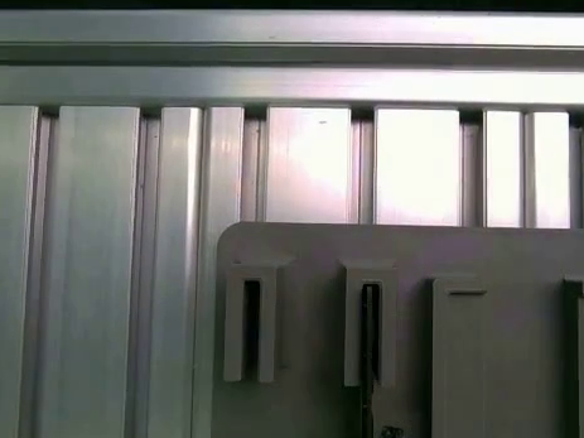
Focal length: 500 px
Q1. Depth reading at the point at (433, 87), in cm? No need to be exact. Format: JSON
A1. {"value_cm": 18}

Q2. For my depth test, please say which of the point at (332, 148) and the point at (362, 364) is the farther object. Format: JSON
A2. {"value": "point at (332, 148)"}

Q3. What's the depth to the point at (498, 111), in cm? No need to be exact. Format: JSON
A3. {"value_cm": 18}

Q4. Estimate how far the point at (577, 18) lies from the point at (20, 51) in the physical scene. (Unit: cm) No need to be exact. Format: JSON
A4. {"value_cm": 21}

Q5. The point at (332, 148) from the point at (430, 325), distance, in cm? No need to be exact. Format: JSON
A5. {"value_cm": 7}

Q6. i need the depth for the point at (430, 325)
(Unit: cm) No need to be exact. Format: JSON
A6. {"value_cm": 16}

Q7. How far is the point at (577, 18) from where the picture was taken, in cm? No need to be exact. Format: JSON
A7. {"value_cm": 18}

